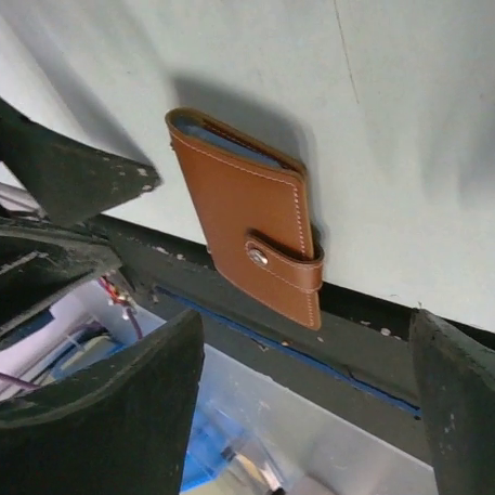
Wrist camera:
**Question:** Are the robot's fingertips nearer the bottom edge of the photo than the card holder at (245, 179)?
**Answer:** Yes.

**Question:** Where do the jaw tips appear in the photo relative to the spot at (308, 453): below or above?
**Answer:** The jaw tips appear above the spot at (308, 453) in the photo.

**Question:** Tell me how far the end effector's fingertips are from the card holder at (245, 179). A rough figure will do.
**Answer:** Close to 7 cm.

